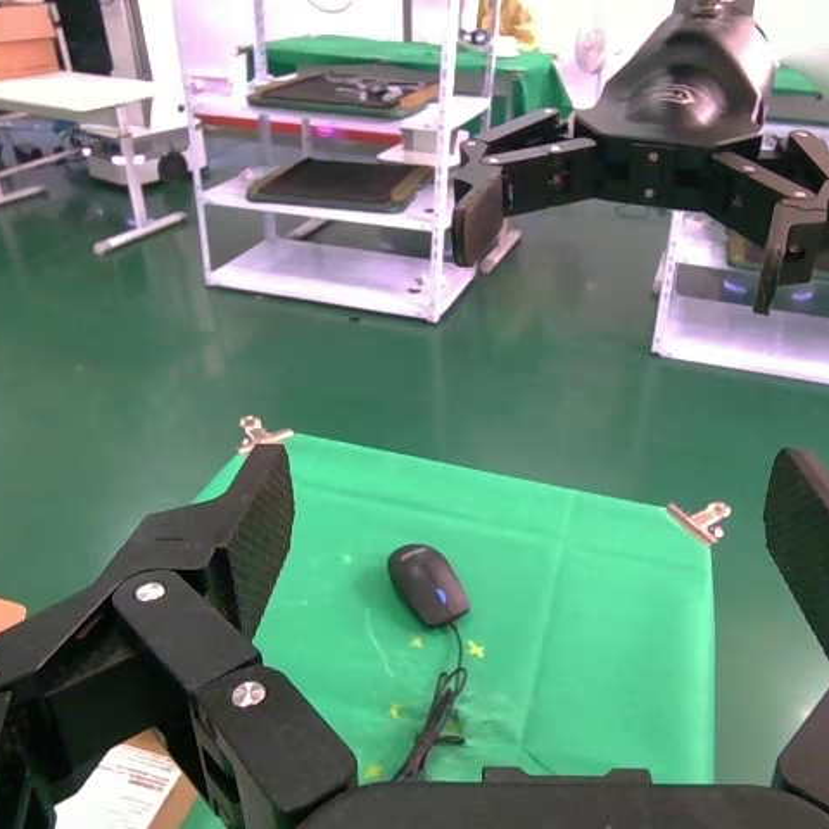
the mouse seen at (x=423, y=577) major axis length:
9.2cm
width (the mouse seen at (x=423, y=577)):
5.7cm
